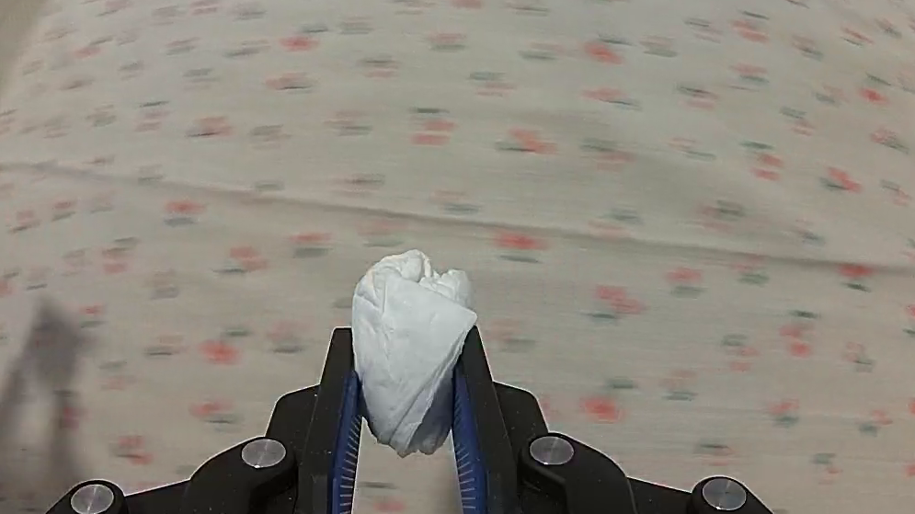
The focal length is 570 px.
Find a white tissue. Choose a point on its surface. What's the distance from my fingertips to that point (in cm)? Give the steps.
Where the fingertips would meet: pixel (411, 357), depth: about 12.9 cm
White tissue: pixel (410, 315), depth: about 10.5 cm
Forward = object depth - fingertip depth = 10.5 - 12.9 = -2.4 cm
Right of the fingertips: about 0.0 cm
Down from the fingertips: about -1.5 cm
Total distance = sqrt(forward^2 + right^2 + down^2) = sqrt((-2.4)^2 + 0.0^2 + (-1.5)^2) = 2.8 cm
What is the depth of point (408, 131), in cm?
24.2
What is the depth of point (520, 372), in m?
0.193
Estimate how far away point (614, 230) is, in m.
0.209
